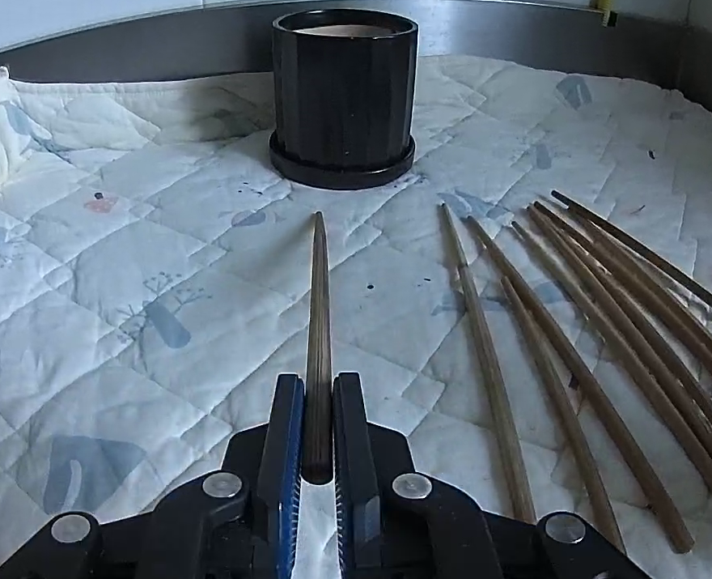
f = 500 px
Query: Depth reading at the quilted cloth located at 95,312 (centimeters)? Use a full sentence.
Result: The quilted cloth located at 95,312 has a depth from the camera of 24.4 cm.
Query: Straight-line distance, the spot at 49,493 to the quilted cloth located at 95,312 (centimeters)? Use a full sentence.
Result: As the crow flies, the spot at 49,493 to the quilted cloth located at 95,312 is 10.9 cm.
Query: How far does the camera sit from the black holder located at 345,98 (centimeters)? Use a full sentence.
Result: In camera coordinates, the black holder located at 345,98 has a depth of 30.8 cm.
Query: Work out how far the spot at 260,304 is from the camera's viewpoint. In centimeters, please. Use a full sentence.
Result: In camera coordinates, the spot at 260,304 has a depth of 25.5 cm.
Query: Tell which is farther away: the spot at 587,344 or the spot at 632,220. Use a full sentence.
Result: Of the spot at 587,344 and the spot at 632,220, the one farther from the camera is the spot at 632,220.
Query: Which is the closer of the two, the spot at 449,399 or the spot at 49,493? Use a full sentence.
Result: Looking at the spot at 449,399 and the spot at 49,493, the camera sits closer to the spot at 49,493.
Query: Quick one: depth of the spot at 121,36 (centimeters)? Use a full sentence.
Result: By my estimate, the spot at 121,36 is 33.7 cm from the camera.
Query: How distant is the spot at 260,304 from the black holder located at 345,98 (centimeters)? Use a full sentence.
Result: The distance of the black holder located at 345,98 from the spot at 260,304 is about 14.9 cm.
